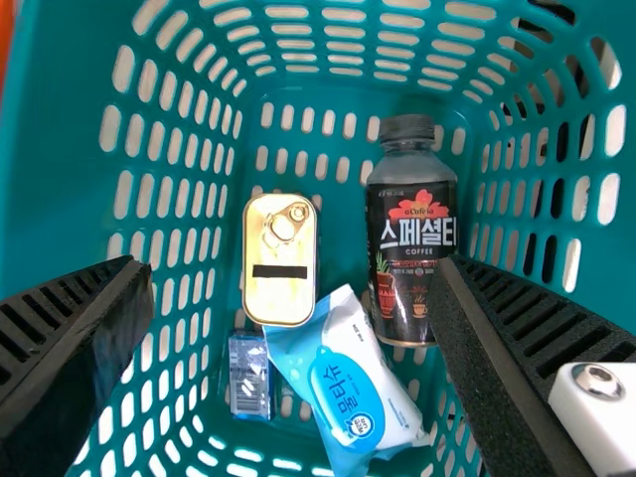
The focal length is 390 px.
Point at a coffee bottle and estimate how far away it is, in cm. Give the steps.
Pixel: (412, 249)
Opposite edges: (411, 114), (411, 346)
Size in the image = 346 - 114 = 232 px
Physical size ≈ 16.3 cm
Depth = focal length · physical size / size in the image = 390 · 16.3 / 232 = 27.4 cm
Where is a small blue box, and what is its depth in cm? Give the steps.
Pixel: (249, 376)
Opposite edges: (249, 330), (252, 419)
Size in the image = √((252 - 249)² + (419 - 330)²) = 89 px
Physical size ≈ 7.8 cm
Depth = focal length · physical size / size in the image = 390 · 7.8 / 89 = 34.2 cm
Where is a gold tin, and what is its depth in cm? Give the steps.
Pixel: (280, 260)
Opposite edges: (279, 193), (279, 325)
Size in the image = 325 - 193 = 132 px
Physical size ≈ 10.0 cm
Depth = focal length · physical size / size in the image = 390 · 10.0 / 132 = 29.5 cm
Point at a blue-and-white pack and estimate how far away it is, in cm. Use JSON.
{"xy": [348, 389], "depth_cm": 28.8}
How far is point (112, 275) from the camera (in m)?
0.102
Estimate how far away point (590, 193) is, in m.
0.178
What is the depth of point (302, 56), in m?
0.281
